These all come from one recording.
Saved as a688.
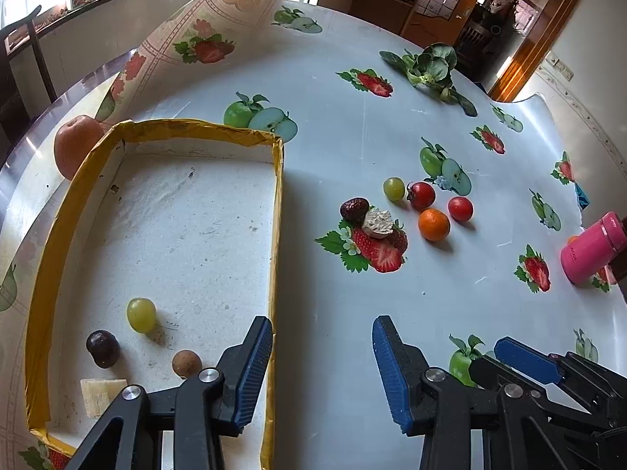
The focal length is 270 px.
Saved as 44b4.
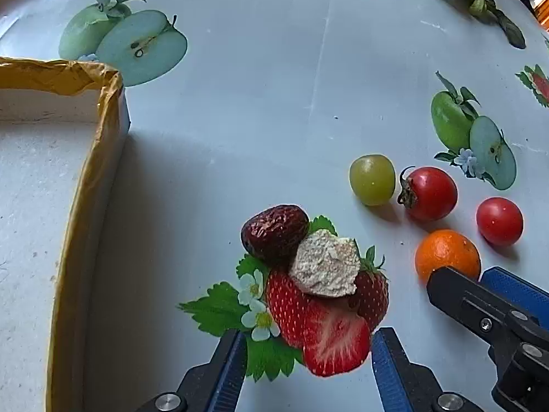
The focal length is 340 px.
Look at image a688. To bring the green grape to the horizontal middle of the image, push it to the right.
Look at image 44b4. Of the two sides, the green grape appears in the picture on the right.
